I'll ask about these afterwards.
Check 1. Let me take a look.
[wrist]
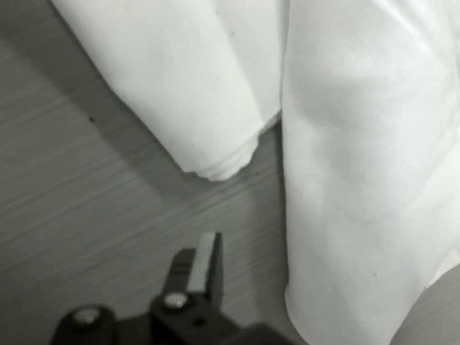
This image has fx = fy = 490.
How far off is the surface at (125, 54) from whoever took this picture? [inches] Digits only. 7.9
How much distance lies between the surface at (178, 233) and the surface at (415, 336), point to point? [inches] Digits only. 6.6
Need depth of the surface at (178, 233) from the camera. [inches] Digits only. 9.5
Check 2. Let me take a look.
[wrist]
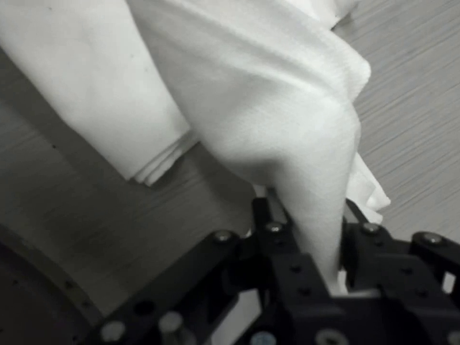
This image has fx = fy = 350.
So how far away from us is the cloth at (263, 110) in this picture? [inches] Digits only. 5.3
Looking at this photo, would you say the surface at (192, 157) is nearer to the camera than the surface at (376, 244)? no
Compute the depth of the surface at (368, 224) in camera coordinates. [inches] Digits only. 5.1
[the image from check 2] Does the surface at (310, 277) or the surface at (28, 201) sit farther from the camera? surface at (28, 201)
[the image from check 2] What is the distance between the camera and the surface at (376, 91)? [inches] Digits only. 9.4
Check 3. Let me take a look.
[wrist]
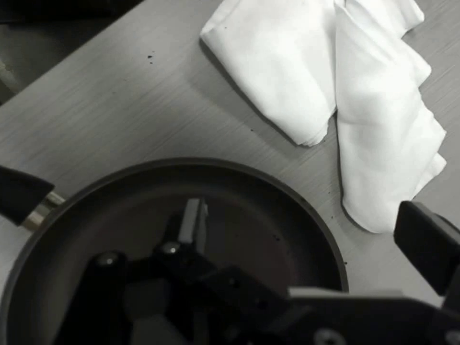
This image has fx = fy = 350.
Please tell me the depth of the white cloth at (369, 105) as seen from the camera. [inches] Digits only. 13.5
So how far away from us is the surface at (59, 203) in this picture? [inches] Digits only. 12.4
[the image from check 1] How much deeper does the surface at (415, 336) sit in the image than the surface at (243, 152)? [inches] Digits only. 2.9
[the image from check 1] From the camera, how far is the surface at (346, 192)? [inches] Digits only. 9.0
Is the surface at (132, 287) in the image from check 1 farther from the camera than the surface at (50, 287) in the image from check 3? no
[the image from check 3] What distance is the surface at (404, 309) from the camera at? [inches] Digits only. 3.6
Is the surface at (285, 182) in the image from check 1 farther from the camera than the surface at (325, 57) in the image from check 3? no
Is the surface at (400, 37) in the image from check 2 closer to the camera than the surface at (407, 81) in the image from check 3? yes
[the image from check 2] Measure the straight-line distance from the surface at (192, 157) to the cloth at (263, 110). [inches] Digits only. 3.9
